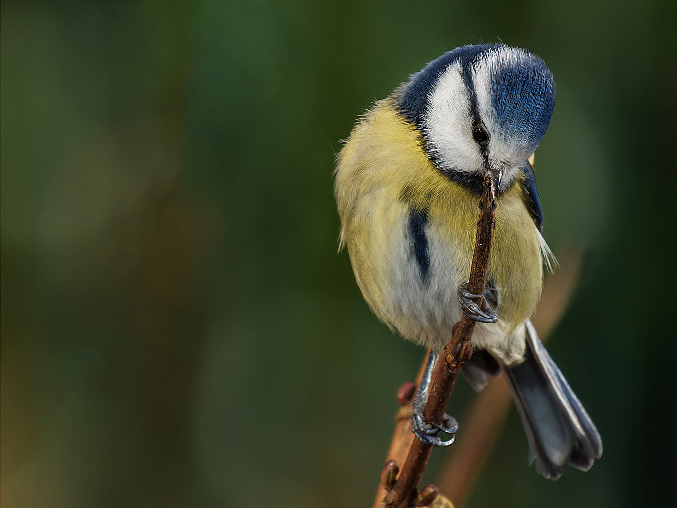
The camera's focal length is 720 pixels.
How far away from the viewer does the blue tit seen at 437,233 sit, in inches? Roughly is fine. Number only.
6
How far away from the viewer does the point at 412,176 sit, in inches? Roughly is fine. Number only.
6
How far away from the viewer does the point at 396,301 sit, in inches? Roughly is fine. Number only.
6
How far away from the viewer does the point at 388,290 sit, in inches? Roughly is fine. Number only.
6
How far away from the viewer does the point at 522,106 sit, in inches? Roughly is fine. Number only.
5
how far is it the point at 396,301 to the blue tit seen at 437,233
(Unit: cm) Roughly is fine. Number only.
2
